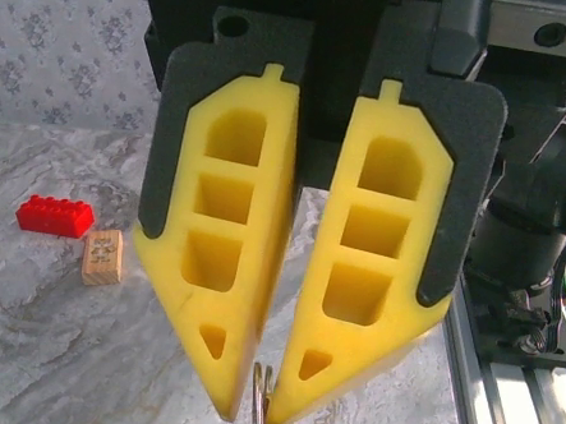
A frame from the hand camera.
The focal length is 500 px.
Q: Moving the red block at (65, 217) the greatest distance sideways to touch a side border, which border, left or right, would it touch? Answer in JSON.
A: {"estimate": "right"}
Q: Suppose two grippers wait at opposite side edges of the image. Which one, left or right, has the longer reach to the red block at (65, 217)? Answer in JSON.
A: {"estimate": "right"}
